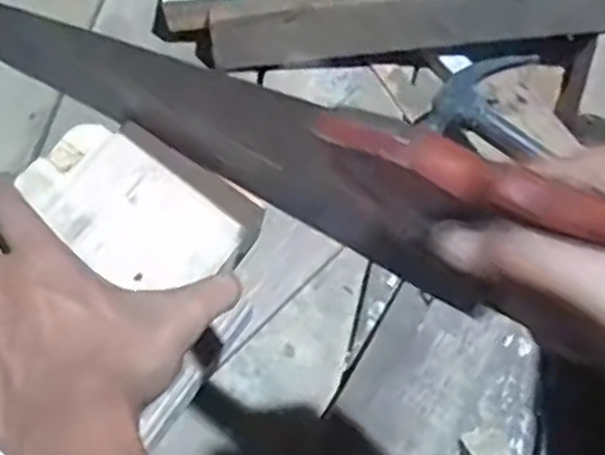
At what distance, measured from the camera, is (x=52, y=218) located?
0.44 metres

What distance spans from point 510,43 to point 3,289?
58.7 cm

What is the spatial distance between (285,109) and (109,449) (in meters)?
0.17

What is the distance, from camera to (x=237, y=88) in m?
0.37

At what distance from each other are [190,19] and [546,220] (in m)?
0.56

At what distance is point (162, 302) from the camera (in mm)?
393

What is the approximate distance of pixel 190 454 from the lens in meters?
0.65

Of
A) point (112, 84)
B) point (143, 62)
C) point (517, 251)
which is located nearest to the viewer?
point (517, 251)

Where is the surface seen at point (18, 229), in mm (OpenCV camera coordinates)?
(-150, 1, 401)

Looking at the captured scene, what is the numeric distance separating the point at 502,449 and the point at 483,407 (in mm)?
39

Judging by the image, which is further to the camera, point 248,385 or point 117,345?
point 248,385

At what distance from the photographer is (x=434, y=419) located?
0.66m

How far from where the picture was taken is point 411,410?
0.66m

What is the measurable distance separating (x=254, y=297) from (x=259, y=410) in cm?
9.9

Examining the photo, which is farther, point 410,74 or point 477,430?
point 410,74

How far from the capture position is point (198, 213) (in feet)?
1.47

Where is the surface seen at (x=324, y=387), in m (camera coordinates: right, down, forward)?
(0.019, 0.143, 0.687)

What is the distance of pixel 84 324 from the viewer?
1.220 feet

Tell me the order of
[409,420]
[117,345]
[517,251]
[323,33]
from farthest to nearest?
[323,33], [409,420], [117,345], [517,251]

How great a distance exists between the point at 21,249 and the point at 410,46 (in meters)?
0.52

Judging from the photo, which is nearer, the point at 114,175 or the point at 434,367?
the point at 114,175

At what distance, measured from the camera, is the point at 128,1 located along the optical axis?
2.728 ft

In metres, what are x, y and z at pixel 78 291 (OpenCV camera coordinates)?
(-0.113, 0.032, 0.383)
